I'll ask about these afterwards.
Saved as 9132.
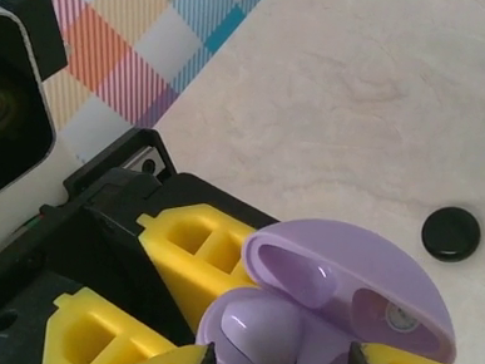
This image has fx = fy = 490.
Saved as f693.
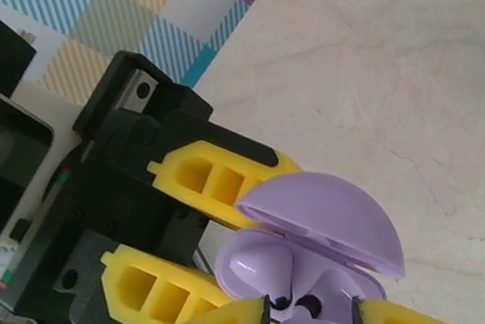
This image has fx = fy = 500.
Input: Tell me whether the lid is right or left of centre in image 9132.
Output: right
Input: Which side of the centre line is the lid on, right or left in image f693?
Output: right
